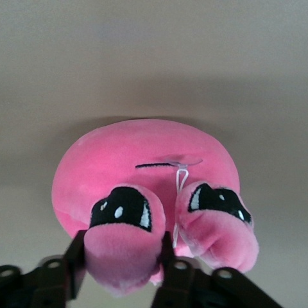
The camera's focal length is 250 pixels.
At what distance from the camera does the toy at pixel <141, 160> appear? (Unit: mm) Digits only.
191
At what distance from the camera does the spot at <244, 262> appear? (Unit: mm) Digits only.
143
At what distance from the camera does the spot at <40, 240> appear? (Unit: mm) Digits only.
343
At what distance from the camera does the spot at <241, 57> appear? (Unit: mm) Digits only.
274
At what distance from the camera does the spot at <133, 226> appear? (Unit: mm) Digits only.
135
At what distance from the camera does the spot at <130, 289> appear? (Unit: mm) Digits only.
127
